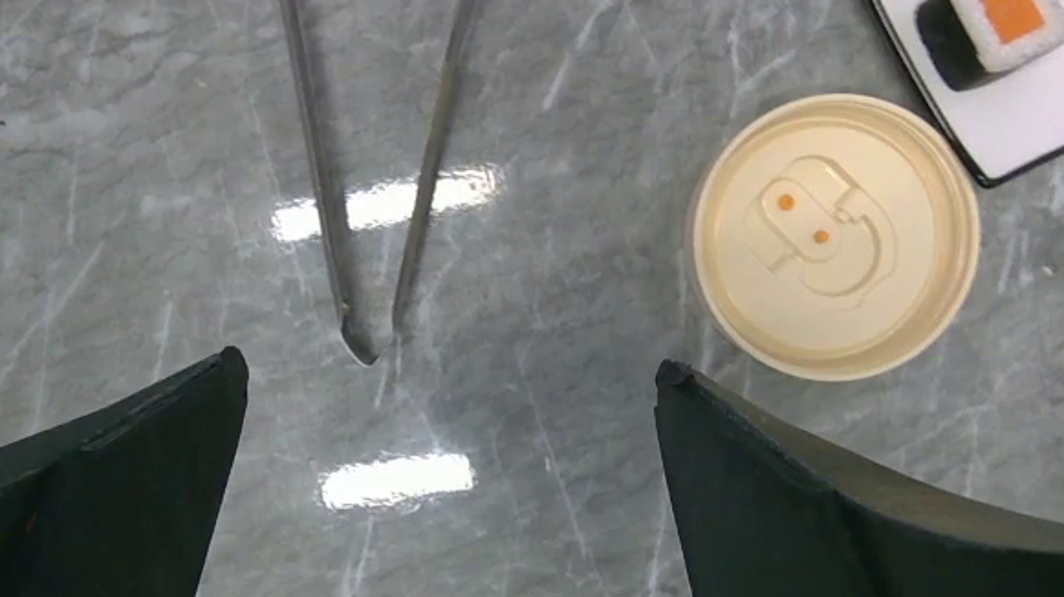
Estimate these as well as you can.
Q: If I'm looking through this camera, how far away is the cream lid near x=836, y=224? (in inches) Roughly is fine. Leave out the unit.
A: 12
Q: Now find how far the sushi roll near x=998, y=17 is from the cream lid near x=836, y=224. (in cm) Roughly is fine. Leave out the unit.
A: 9
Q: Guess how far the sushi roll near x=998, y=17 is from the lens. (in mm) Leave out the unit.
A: 267
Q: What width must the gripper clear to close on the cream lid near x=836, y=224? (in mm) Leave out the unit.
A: 117
